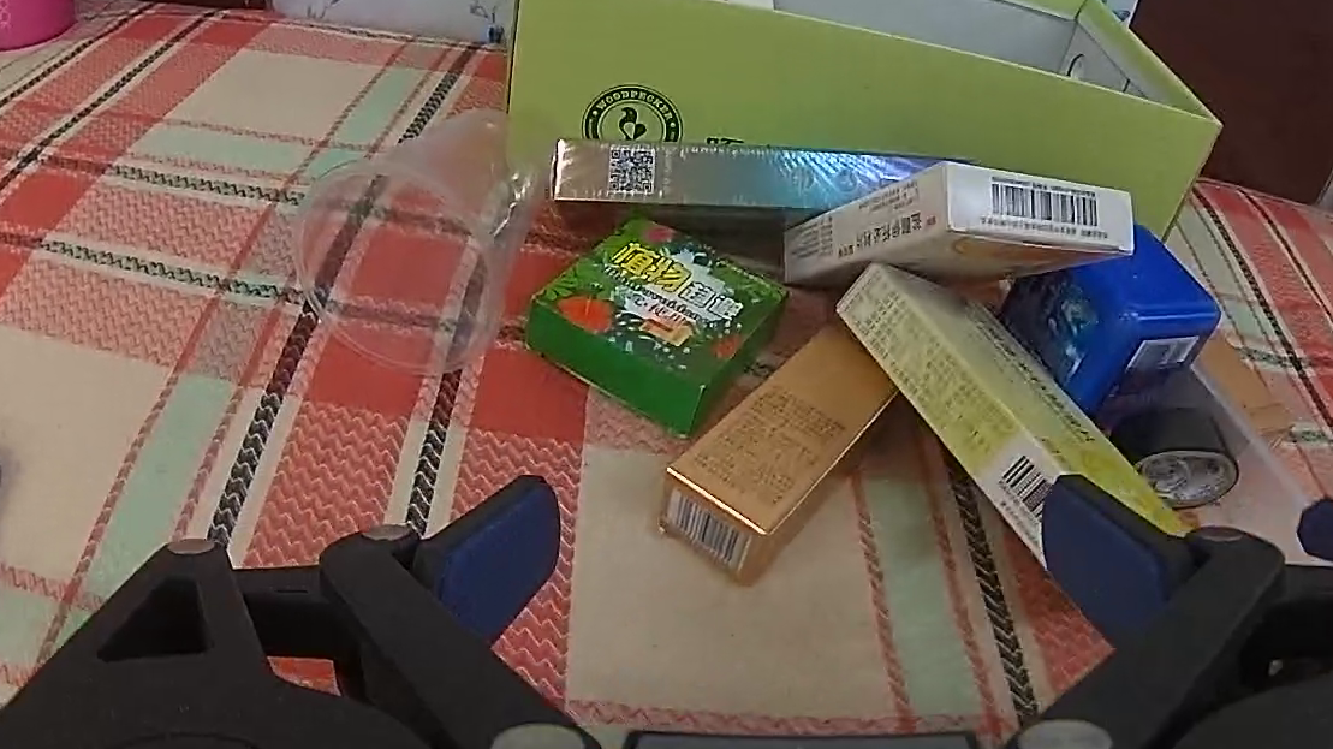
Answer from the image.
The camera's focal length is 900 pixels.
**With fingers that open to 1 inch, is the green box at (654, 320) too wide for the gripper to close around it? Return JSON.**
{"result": true}

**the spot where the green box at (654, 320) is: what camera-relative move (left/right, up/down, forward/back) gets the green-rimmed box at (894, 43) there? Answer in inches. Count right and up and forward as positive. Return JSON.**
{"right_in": -2.9, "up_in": -3.6, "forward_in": -1.6}

